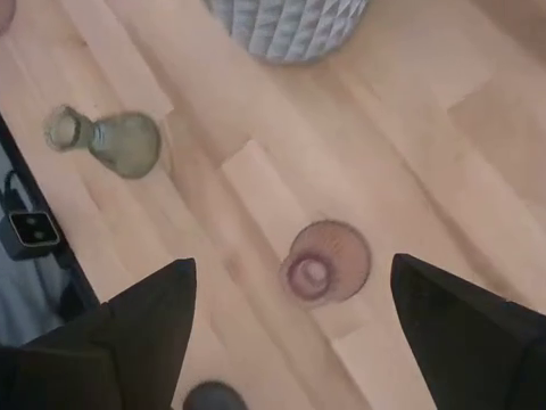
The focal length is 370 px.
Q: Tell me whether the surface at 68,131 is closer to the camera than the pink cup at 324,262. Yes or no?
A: no
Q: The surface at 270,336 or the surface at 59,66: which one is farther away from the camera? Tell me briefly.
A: I'd go with the surface at 59,66.
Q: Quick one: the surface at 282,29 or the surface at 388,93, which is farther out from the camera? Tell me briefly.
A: The surface at 388,93.
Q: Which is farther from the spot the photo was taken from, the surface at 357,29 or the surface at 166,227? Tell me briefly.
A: The farther one is the surface at 166,227.
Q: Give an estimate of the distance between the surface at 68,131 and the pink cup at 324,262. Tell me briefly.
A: About 9.0 in.
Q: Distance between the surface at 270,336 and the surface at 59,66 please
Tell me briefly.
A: Around 14.9 in, point to point.
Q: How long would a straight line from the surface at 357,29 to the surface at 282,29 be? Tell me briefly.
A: Roughly 3.5 in in a straight line.
